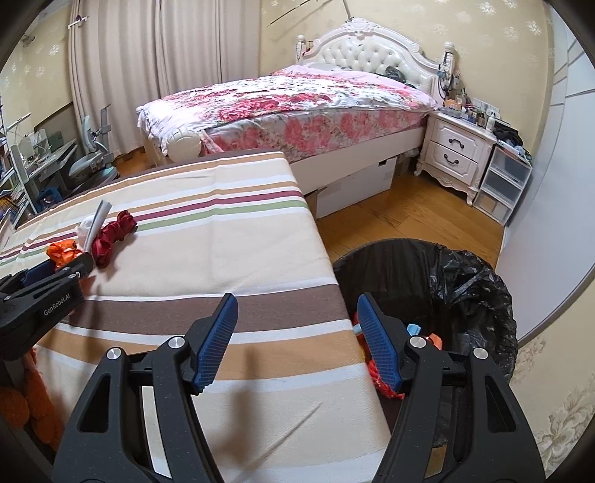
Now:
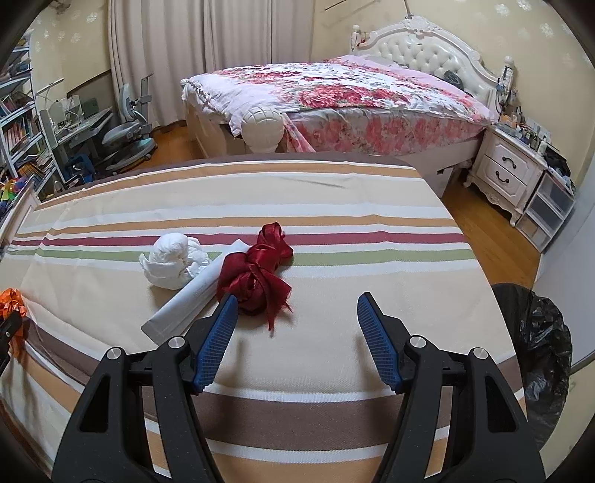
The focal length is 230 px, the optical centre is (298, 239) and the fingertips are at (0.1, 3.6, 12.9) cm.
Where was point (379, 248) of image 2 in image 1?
[207, 209]
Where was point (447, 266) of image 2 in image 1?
[260, 213]
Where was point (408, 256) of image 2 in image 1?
[227, 211]
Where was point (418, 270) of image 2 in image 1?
[229, 219]
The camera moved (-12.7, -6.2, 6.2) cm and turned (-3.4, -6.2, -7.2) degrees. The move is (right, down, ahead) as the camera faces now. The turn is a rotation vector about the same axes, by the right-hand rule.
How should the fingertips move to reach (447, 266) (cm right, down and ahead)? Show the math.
Same point in image 1: (260, 213)
Lens distortion: too large to triangulate
Depth ≈ 15.8 cm
Right of the camera ≈ 12.2 cm
Down from the camera ≈ 2.2 cm
Offset = (right, down, depth) - fingertips = (12.2, 2.2, 15.8) - (0.1, 3.6, 12.9) = (12.1, -1.4, 2.9) cm
Would closing now pinch that exact spot? no
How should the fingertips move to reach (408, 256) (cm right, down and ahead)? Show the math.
Same point in image 1: (227, 211)
Lens distortion: too large to triangulate
Depth ≈ 16.5 cm
Right of the camera ≈ 8.6 cm
Down from the camera ≈ 1.3 cm
Offset = (right, down, depth) - fingertips = (8.6, 1.3, 16.5) - (0.1, 3.6, 12.9) = (8.5, -2.3, 3.6) cm
Would closing now pinch that exact spot? no
